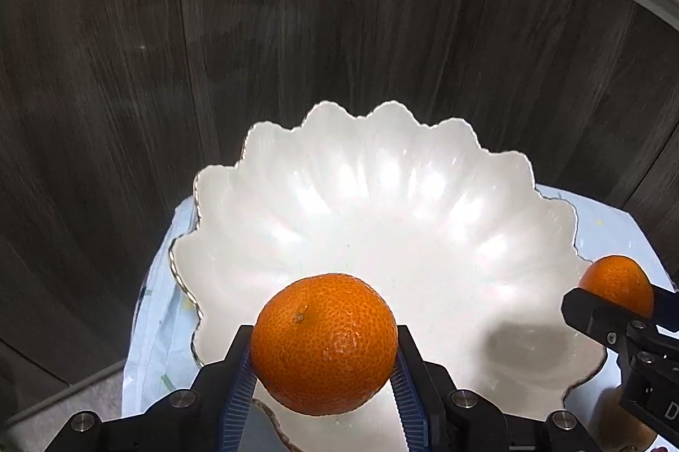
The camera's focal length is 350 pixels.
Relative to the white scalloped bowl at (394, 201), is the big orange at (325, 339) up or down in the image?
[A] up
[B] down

[B]

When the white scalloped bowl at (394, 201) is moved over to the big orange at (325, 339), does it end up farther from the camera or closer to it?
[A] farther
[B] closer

[B]

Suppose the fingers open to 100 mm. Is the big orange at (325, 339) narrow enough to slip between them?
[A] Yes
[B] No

[A]

